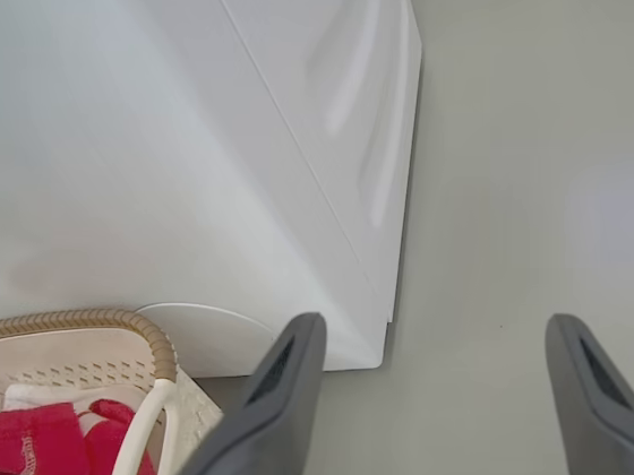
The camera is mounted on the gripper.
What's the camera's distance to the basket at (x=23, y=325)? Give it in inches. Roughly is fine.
roughly 16 inches
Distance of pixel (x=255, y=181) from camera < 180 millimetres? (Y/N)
N
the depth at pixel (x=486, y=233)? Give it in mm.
roughly 468 millimetres
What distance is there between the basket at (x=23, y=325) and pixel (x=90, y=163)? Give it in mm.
roughly 192 millimetres
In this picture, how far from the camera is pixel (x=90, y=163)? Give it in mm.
roughly 269 millimetres
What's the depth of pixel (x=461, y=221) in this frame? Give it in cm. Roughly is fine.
roughly 49 centimetres
